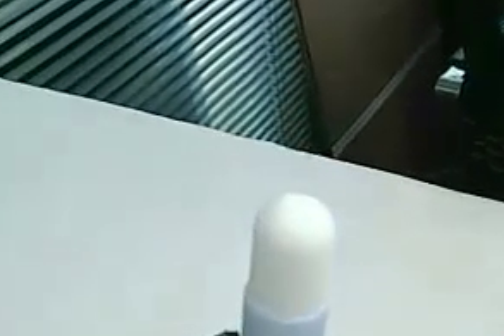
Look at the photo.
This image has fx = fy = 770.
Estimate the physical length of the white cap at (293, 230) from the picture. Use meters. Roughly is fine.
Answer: 0.02 meters
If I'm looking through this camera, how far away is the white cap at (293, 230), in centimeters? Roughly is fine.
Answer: 13 centimeters
